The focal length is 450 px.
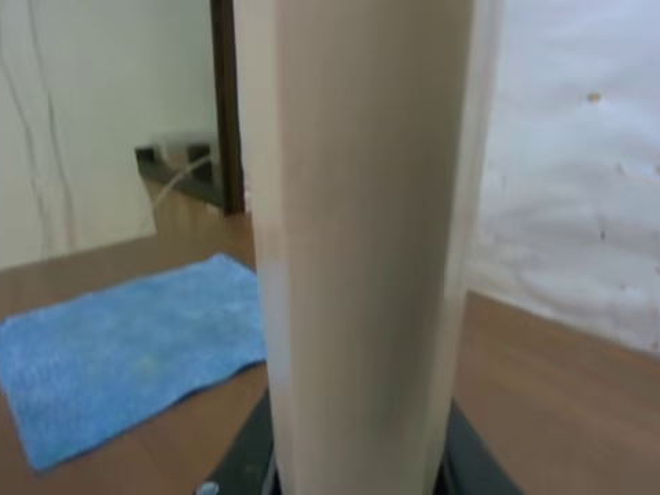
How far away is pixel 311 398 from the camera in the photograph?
0.210 ft

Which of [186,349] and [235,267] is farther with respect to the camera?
[235,267]

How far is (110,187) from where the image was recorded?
160.5 centimetres

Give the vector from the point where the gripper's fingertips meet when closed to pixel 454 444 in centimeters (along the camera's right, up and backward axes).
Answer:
(1.6, 0.1, 2.1)

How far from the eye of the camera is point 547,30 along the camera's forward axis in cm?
45.9

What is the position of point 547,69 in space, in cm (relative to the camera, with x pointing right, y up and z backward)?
(23.2, 19.0, -46.6)

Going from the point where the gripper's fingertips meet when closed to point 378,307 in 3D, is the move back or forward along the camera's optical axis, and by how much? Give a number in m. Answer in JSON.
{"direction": "back", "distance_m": 0.040}

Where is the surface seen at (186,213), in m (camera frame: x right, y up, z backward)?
(-0.434, 0.102, -1.394)

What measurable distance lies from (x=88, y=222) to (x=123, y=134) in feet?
1.067

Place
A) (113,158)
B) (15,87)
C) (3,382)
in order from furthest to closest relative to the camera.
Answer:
(113,158), (15,87), (3,382)

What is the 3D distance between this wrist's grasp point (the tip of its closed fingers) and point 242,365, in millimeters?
384

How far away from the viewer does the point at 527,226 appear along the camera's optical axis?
1.703ft

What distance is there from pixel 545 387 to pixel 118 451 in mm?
372

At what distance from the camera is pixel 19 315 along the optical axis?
0.587 meters

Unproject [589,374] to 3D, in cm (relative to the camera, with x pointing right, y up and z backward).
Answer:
(25.0, -12.3, -41.8)

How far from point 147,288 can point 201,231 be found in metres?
0.248

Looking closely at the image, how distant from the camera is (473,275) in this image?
592 mm

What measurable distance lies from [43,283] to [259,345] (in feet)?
1.304

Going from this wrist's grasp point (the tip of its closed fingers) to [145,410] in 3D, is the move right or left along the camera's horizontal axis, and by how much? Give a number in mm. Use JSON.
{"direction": "left", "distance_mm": 169}

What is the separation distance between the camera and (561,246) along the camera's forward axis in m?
0.492

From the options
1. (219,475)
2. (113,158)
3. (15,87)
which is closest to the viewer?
(219,475)

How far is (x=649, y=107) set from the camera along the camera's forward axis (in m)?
0.402

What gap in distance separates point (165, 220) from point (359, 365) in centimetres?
158.7

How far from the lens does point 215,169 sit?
1.343 metres

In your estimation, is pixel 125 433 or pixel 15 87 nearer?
pixel 125 433

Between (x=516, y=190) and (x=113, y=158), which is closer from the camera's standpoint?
(x=516, y=190)

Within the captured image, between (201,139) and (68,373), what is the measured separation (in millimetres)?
1364
